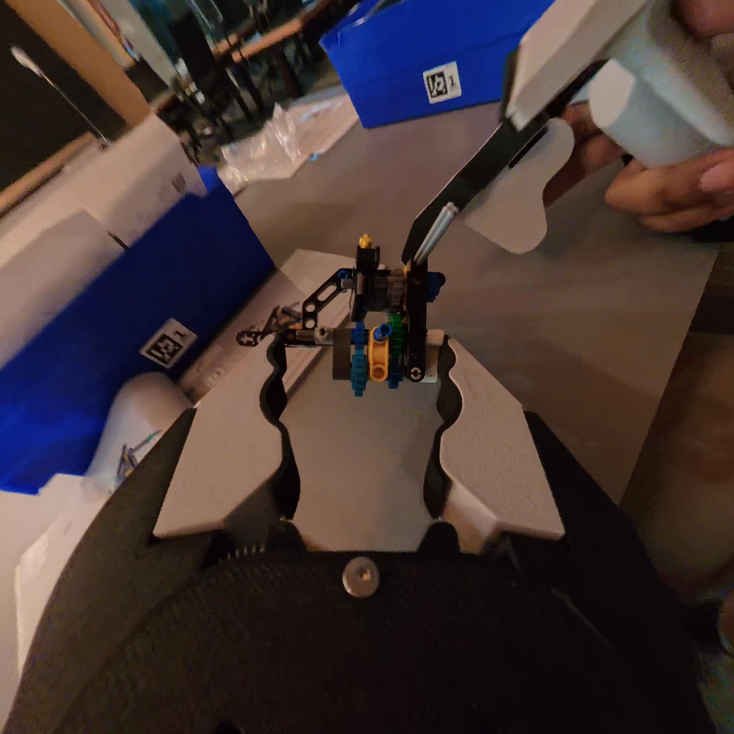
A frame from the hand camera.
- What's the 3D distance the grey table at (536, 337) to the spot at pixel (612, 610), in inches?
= 5.9
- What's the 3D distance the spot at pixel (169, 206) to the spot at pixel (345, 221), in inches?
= 6.3
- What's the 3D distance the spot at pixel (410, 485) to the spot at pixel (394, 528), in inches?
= 0.9
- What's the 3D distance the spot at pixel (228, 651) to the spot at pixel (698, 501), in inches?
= 8.4
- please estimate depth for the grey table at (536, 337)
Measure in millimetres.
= 176
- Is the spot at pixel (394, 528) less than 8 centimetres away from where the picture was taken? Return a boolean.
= false
